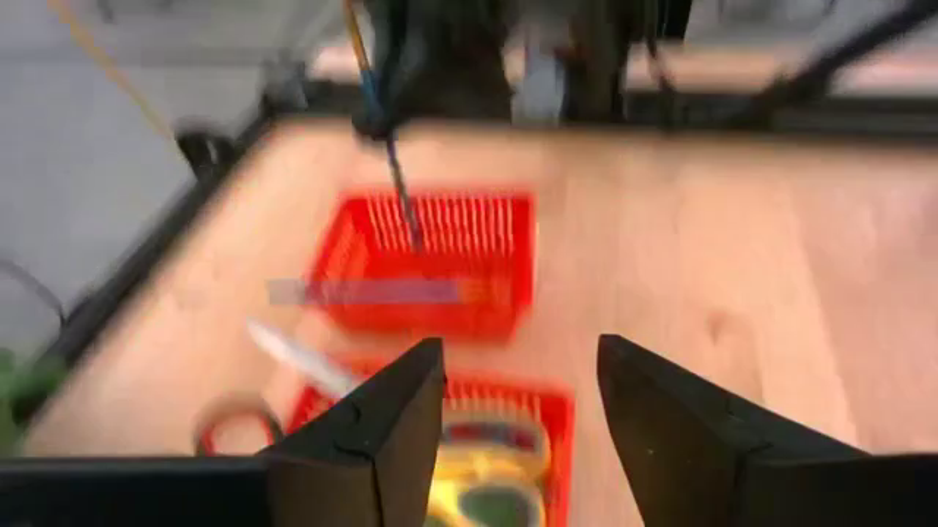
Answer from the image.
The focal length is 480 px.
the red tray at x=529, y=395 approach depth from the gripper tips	12.5 centimeters
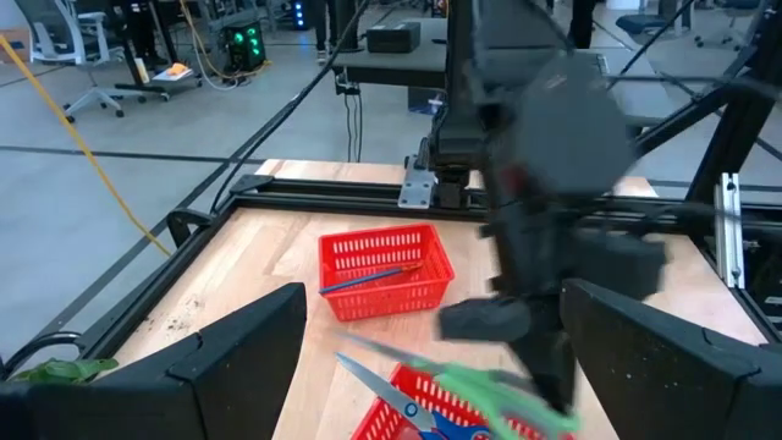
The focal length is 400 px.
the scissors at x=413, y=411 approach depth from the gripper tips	15.9 centimeters
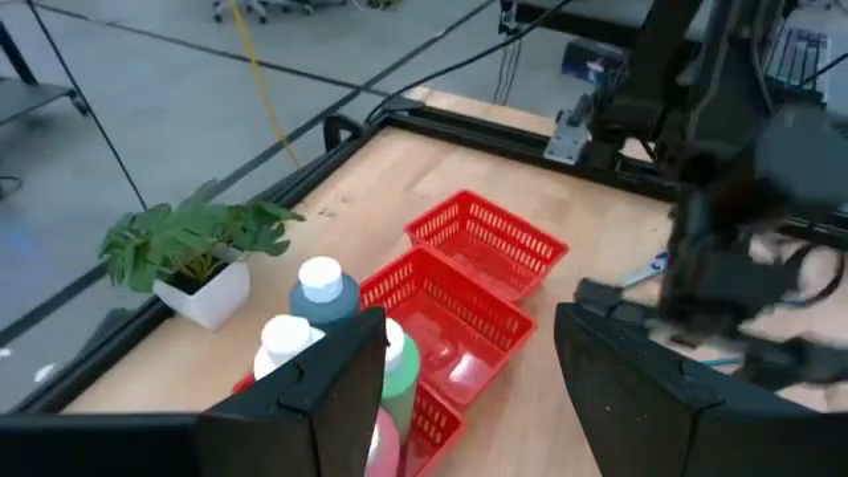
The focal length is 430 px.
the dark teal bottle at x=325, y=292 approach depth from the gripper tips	16.1 centimeters
